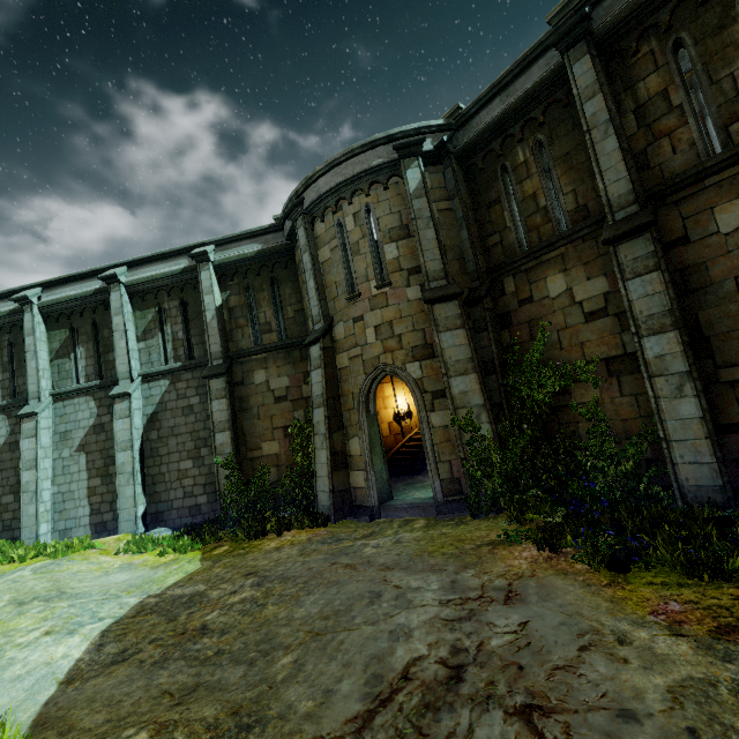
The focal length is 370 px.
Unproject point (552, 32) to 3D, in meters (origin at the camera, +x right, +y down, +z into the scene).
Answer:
(4.12, -7.58, 8.32)

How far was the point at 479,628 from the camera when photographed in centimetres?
416

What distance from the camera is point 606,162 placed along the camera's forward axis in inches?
296

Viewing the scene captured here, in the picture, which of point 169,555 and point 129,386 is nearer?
point 169,555

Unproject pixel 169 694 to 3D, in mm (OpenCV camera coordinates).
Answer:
(-2173, 3526, 4008)

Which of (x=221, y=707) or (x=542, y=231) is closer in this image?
(x=221, y=707)

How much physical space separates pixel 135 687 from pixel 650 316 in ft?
31.0

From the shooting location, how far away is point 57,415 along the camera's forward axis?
14.1m

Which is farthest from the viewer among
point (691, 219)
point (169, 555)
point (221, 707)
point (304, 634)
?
point (169, 555)

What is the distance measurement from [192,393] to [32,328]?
697 centimetres

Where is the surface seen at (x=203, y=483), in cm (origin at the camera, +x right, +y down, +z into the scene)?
(-574, 394, 1280)

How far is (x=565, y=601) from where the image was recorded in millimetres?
4371

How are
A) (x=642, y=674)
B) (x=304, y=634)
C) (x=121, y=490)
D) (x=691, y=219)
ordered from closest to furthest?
1. (x=642, y=674)
2. (x=304, y=634)
3. (x=691, y=219)
4. (x=121, y=490)

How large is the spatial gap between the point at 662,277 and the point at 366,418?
7225 millimetres

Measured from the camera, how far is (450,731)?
9.63 ft

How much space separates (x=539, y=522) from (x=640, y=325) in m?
4.18

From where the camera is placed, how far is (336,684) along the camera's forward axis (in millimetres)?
3707

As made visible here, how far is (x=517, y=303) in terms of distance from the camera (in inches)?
373

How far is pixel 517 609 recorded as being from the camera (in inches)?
173

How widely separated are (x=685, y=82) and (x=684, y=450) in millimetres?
6767

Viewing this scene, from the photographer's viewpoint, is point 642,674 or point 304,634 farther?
point 304,634

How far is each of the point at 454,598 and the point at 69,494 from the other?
14733mm

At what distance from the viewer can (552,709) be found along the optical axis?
9.69 ft
